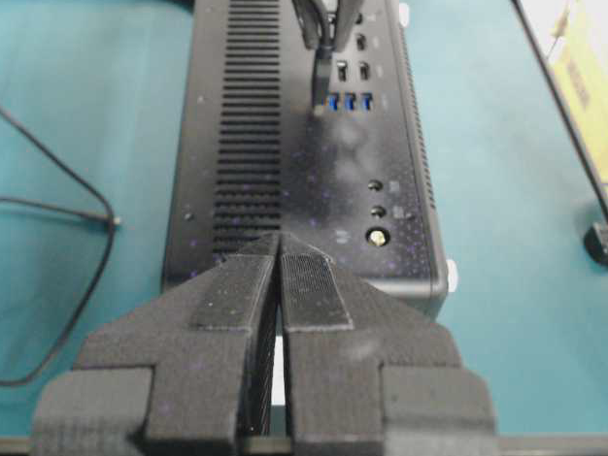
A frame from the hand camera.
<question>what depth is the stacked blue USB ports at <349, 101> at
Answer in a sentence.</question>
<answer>Relative to the camera, the stacked blue USB ports at <349, 101> sits at a depth of 12.9 in.</answer>
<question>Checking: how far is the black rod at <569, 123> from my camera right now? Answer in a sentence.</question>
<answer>From the look of it, the black rod at <569, 123> is 24.2 in from the camera.</answer>
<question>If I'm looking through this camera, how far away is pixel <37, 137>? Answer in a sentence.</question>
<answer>Pixel <37, 137> sits 22.2 in from the camera.</answer>
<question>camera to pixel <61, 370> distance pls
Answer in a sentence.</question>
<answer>In camera coordinates, pixel <61, 370> has a depth of 17.1 in.</answer>
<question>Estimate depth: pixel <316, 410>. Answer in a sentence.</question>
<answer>The depth of pixel <316, 410> is 3.1 in.</answer>
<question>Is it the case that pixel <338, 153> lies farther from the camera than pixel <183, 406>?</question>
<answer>yes</answer>
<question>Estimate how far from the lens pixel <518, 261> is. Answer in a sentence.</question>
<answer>From the look of it, pixel <518, 261> is 20.1 in from the camera.</answer>
